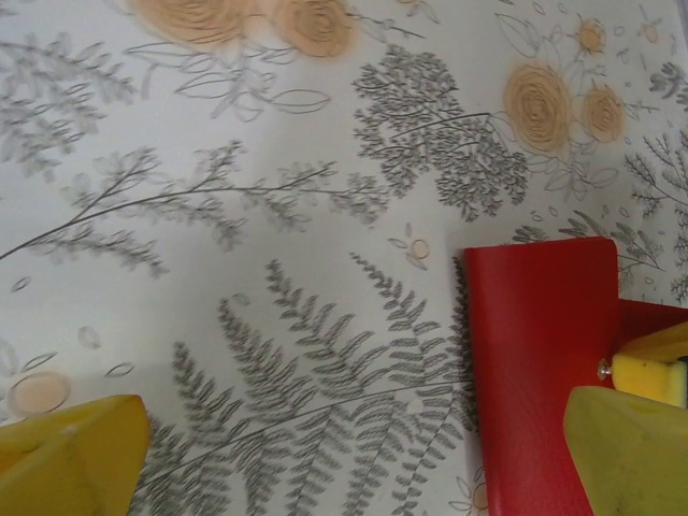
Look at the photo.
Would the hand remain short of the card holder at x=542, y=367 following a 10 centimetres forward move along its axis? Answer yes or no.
No.
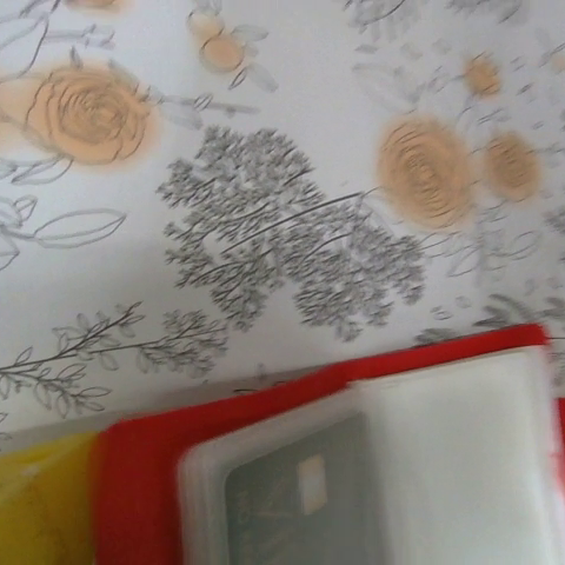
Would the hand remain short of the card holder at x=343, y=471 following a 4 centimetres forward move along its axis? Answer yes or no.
No.
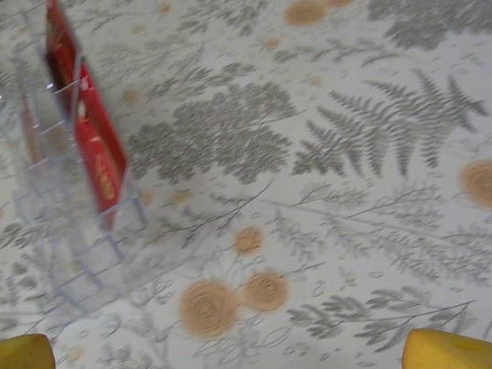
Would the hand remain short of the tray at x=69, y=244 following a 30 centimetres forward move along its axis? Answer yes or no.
No.
